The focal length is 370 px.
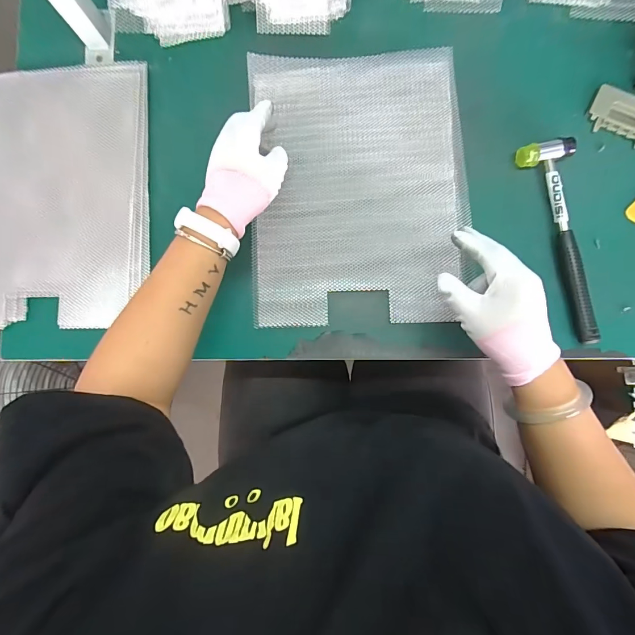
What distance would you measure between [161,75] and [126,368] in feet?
1.30

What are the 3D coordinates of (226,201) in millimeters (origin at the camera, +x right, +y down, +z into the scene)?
(-94, -120, 379)

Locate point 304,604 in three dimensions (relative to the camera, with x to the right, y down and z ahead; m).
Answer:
(-0.007, 0.153, 0.196)

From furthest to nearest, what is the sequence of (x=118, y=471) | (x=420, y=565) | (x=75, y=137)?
1. (x=75, y=137)
2. (x=118, y=471)
3. (x=420, y=565)

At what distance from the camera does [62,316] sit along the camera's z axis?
462 millimetres

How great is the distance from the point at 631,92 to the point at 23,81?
0.76 metres

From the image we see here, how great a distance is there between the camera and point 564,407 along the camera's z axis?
34.6 centimetres

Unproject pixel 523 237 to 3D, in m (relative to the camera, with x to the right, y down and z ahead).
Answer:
(0.264, -0.103, 0.469)

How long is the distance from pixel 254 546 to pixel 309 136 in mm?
422

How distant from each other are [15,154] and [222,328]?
0.36m

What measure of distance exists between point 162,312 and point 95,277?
0.17 m

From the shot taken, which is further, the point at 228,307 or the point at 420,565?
the point at 228,307

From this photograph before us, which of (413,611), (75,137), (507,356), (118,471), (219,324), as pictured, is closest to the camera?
(413,611)

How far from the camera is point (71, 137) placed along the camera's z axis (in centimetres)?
48.5

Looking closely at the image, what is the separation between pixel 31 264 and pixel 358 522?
50.1 centimetres

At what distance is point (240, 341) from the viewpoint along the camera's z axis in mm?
448

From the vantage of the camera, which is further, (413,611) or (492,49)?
(492,49)

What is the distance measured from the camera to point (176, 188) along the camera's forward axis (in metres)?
0.49

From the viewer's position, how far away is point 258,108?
1.337 feet

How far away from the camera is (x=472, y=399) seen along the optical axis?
23.04 inches

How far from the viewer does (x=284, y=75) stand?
1.454 feet

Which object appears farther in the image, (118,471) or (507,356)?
(507,356)

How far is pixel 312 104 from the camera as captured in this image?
0.45m
